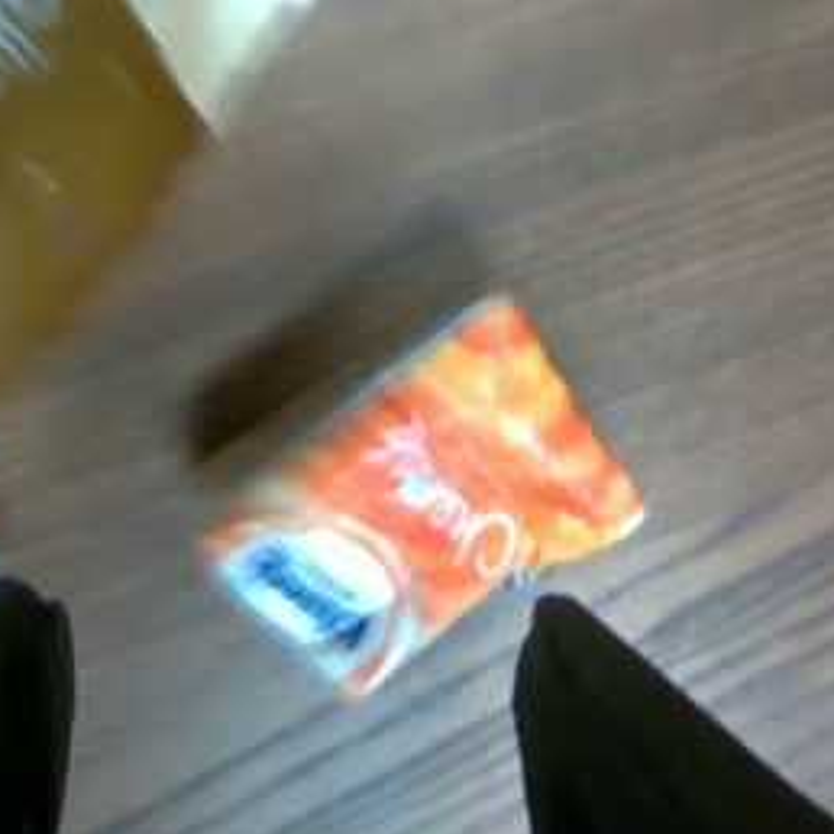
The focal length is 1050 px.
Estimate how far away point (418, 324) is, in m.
0.218
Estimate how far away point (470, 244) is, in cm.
21.5
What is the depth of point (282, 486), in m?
0.192
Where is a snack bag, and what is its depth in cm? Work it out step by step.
Pixel: (444, 489)
Edges: (246, 607), (574, 405)
Span in pixels = √((574 - 246)² + (607 - 405)²) = 385 px
Physical span ≈ 7.2 cm
Depth = focal length × physical span / span in pixels = 1050 × 7.2 / 385 = 19.6 cm
